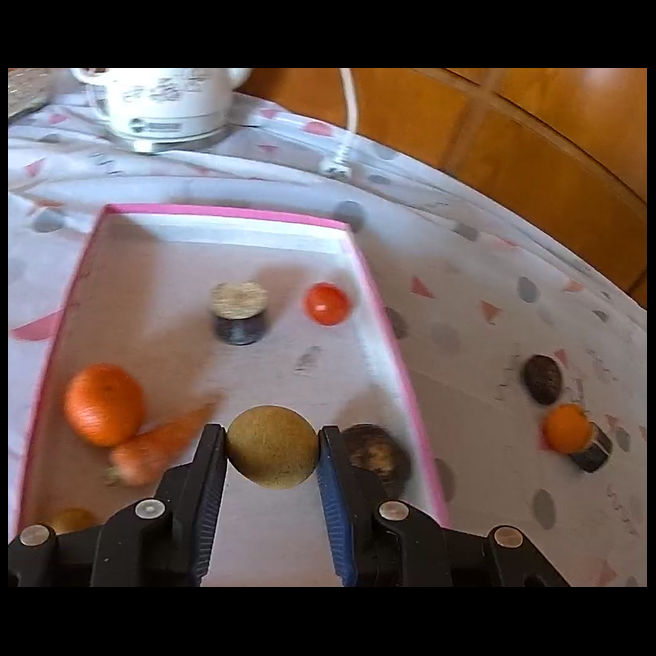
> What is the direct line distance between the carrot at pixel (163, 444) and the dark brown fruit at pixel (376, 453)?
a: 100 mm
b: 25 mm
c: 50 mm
a
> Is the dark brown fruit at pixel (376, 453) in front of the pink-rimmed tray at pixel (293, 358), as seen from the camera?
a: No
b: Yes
b
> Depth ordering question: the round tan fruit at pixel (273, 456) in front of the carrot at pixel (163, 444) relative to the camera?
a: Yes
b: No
a
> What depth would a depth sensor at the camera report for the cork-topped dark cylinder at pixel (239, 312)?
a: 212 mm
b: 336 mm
a
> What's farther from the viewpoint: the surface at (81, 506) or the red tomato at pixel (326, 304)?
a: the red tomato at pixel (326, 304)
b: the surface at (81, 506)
a
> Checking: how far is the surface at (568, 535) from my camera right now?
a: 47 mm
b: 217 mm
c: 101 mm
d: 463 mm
b
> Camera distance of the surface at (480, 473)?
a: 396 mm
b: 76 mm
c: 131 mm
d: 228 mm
d
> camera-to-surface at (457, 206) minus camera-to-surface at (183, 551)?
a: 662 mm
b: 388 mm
b
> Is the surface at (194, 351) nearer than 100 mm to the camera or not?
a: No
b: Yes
a
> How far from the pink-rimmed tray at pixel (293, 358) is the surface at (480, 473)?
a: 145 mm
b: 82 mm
a
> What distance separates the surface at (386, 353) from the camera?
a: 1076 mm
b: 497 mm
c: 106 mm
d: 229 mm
d
